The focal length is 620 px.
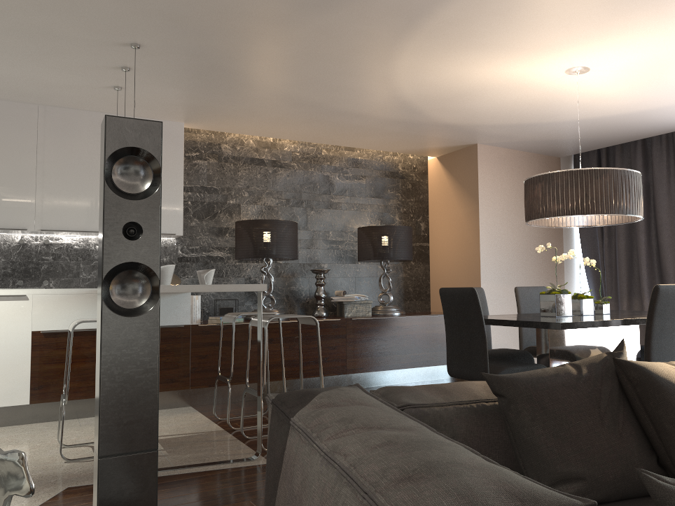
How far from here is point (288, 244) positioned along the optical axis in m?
5.88

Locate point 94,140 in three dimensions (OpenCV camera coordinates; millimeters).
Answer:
(-2036, -957, 5478)

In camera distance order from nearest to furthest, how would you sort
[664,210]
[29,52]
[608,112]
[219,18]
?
[219,18] < [29,52] < [608,112] < [664,210]

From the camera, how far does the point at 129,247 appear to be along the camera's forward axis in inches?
44.1

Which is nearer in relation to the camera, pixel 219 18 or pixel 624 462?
pixel 624 462

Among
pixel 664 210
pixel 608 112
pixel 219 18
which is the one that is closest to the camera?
pixel 219 18

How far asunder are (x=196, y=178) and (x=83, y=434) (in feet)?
8.64

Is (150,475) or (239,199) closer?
(150,475)

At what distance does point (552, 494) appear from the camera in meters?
0.81

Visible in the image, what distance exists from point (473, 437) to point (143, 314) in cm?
91

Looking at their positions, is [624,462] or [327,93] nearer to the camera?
[624,462]

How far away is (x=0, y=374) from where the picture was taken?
4.79 m

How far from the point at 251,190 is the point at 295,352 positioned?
174 centimetres

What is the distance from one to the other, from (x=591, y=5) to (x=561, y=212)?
4.16 feet

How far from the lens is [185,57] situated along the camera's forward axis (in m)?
4.18

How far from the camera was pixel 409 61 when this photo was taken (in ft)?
13.5

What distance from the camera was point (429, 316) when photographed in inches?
251

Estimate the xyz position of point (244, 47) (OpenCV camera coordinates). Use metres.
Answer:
(-0.58, -1.30, 3.98)

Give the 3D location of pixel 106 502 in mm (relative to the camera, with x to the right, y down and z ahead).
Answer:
(-381, 413, 1082)

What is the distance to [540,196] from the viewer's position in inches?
157

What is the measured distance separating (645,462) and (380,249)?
4.89 metres

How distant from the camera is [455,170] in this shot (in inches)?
268

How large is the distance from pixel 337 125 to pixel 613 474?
474 cm
